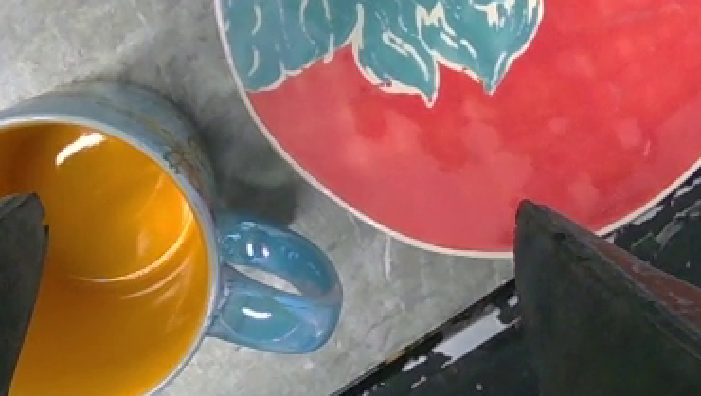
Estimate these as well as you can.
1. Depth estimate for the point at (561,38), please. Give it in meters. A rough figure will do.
0.32m
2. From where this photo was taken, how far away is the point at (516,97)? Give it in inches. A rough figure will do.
12in
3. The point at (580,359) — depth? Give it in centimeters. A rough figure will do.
12cm
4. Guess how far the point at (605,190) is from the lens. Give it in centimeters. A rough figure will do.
32cm
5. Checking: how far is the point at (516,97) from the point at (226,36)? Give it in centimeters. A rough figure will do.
11cm
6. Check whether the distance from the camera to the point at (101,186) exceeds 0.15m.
yep
